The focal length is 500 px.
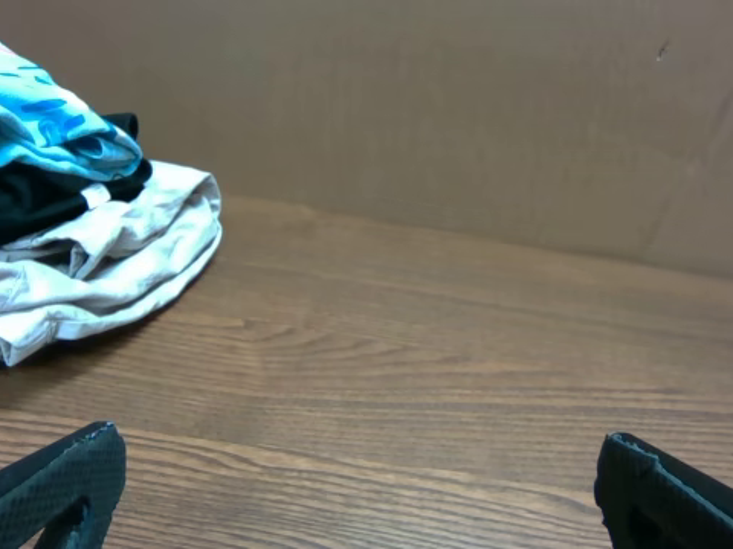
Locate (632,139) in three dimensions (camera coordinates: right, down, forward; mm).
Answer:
(303, -154, 562)

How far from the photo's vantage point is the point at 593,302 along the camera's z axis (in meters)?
0.53

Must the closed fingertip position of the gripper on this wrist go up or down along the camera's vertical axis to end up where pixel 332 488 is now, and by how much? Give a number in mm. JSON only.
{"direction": "down", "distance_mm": 88}

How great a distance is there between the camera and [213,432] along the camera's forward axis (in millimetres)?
300

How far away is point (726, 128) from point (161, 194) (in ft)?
1.97

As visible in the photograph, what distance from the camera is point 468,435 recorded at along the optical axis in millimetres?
334

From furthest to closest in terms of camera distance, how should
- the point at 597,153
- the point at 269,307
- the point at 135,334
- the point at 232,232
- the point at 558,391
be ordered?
the point at 597,153 → the point at 232,232 → the point at 269,307 → the point at 558,391 → the point at 135,334

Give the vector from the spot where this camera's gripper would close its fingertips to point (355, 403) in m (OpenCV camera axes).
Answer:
(-0.007, 0.055, 0.246)

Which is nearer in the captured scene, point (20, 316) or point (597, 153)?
point (20, 316)

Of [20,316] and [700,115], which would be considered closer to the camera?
[20,316]

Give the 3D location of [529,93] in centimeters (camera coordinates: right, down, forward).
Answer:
(17.5, -19.5, 53.4)

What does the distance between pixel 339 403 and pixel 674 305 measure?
0.43m

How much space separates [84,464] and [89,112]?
1.032ft

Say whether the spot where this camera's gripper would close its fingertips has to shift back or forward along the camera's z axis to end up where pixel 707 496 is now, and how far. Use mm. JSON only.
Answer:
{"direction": "back", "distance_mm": 27}

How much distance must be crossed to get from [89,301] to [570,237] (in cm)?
54.4

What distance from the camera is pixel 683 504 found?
7.1cm

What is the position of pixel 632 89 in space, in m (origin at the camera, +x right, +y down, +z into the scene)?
(0.286, -0.200, 0.531)

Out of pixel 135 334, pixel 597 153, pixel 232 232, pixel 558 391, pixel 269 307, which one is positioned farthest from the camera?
pixel 597 153

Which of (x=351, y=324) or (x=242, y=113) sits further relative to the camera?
(x=242, y=113)

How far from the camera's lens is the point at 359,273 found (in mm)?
497

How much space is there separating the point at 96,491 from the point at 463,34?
0.52m

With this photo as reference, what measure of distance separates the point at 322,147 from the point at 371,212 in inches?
3.97

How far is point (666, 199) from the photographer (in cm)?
60.3

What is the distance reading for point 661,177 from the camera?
58.8 cm

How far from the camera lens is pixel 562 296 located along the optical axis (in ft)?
1.74

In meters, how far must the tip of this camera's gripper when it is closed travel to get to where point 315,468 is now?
0.21

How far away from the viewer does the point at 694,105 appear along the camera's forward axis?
1.773 feet
